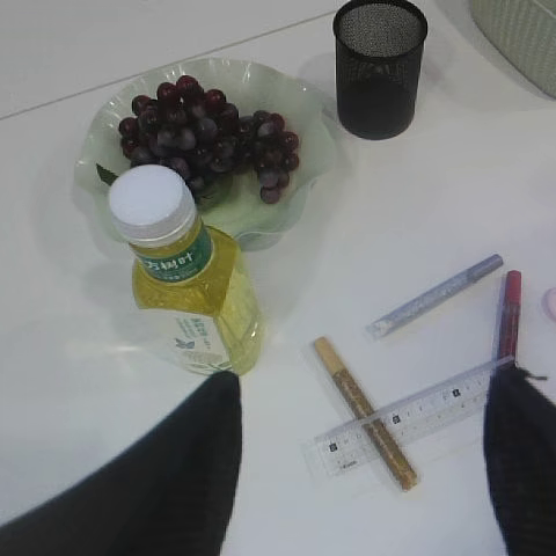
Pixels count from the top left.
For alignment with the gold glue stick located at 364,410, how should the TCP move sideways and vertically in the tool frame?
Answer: Right 0.4 cm; down 19.0 cm.
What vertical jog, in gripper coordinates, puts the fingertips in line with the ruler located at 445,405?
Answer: Down 19.0 cm.
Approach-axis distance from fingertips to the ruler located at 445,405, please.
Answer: 26.7 cm.
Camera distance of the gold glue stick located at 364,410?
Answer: 43.2 cm.
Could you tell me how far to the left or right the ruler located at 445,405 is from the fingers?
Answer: Right 6.7 cm.
